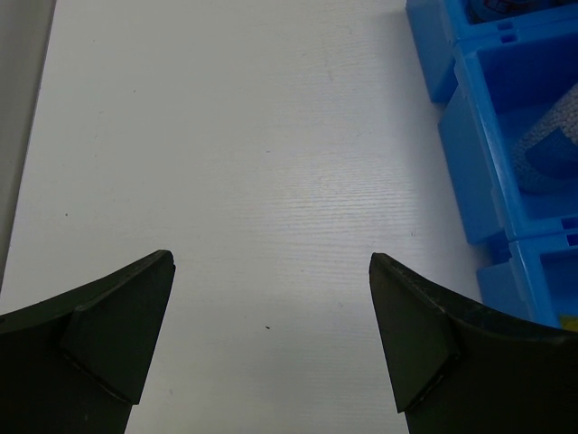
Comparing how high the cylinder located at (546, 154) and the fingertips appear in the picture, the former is higher.
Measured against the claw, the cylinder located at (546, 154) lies right.
